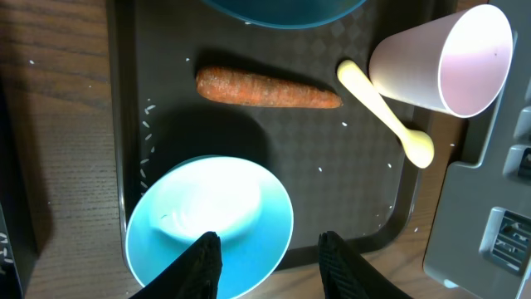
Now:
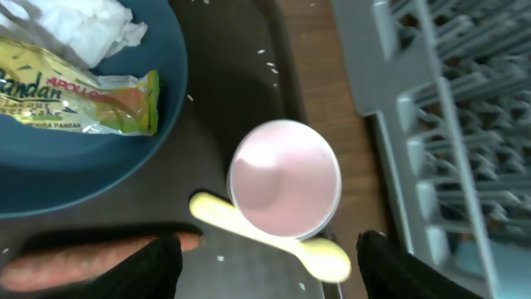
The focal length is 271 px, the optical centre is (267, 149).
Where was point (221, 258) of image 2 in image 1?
[344, 124]
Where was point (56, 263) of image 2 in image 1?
[246, 83]
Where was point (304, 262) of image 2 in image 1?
[405, 147]
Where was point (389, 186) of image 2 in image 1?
hidden
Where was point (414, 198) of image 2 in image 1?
[512, 120]
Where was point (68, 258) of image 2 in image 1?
[254, 82]
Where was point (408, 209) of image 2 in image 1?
[499, 128]
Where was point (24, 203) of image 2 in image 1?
[246, 13]
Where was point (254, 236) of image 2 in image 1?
[377, 113]
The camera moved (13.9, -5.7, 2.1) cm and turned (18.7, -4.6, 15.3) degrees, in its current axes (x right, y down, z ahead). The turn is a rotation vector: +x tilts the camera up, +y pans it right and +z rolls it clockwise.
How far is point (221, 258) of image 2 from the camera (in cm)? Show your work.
In image 1: (344, 124)
Lens distortion: small
Without the rotation = (344, 124) rotated by (-18.7, 4.6, -15.3) degrees = (371, 190)
Shift in x = 371 - 221 = 150 px
Pixels from centre = 371 - 267 = 104 px
Depth = (focal length * move right - pixels from centre * move ahead) / shift = (271 * 13.9 - 104 * 2.1) / 150 = (3766.9 - 218.4) / 150 = 3548.5 / 150 = 23.7 cm
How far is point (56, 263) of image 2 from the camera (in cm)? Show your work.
In image 1: (246, 83)
Lens distortion: small
Without the rotation = (246, 83) rotated by (-18.7, 4.6, -15.3) degrees = (263, 177)
Shift in x = 263 - 56 = 207 px
Pixels from centre = 263 - 267 = -4 px
Depth = (focal length * move right - pixels from centre * move ahead) / shift = (271 * 13.9 - (-4) * 2.1) / 207 = (3766.9 - (-8.4)) / 207 = 3775.3 / 207 = 18.2 cm
